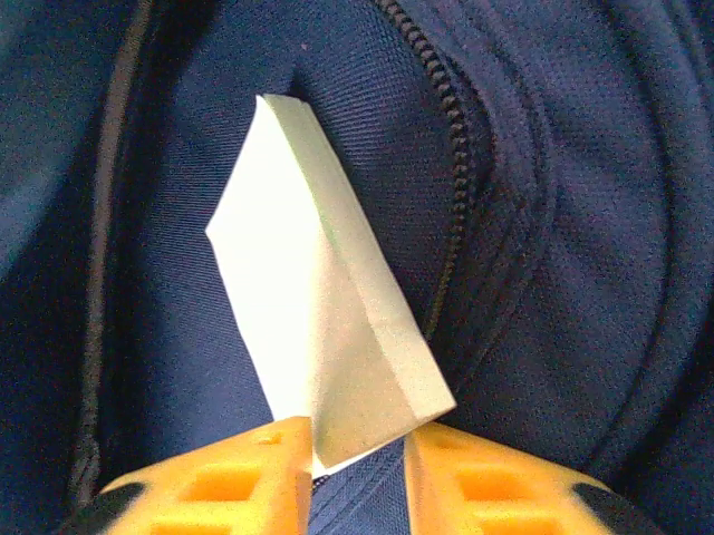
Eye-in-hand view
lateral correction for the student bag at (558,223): right
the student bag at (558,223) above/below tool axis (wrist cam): 5 cm up
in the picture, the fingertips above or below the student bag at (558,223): below
